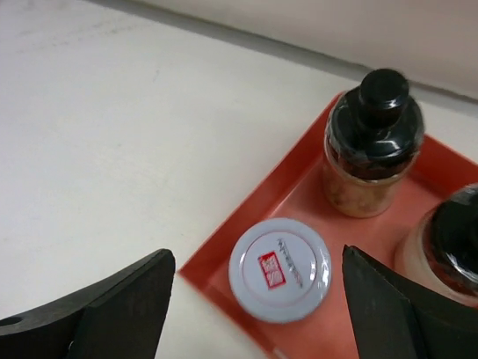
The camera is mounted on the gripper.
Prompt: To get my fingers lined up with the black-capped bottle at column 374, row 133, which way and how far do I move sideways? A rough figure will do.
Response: Right: 7 cm

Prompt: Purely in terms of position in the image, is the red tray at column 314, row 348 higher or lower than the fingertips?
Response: Lower

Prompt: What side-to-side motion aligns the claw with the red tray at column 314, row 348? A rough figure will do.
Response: Right: 4 cm

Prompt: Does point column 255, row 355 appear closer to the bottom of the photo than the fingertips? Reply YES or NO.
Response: YES

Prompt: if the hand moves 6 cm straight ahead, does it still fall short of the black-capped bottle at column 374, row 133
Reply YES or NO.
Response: YES

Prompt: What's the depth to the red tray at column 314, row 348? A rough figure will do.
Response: 27 cm

